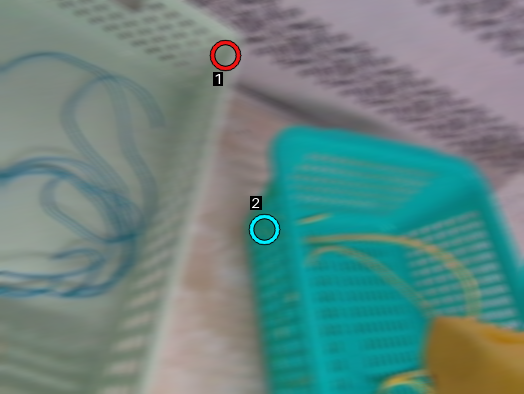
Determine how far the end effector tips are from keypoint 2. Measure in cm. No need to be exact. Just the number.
27
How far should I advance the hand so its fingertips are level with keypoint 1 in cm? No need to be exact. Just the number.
34
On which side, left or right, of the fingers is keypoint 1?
right
